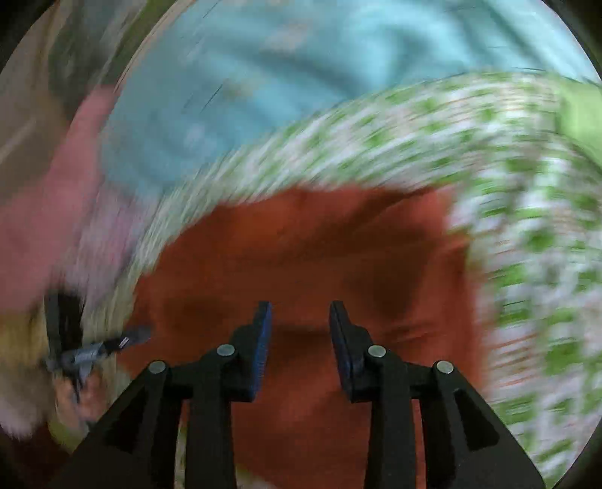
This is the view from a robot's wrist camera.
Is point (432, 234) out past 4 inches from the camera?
Yep.

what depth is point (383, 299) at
It's about 0.155 meters away.

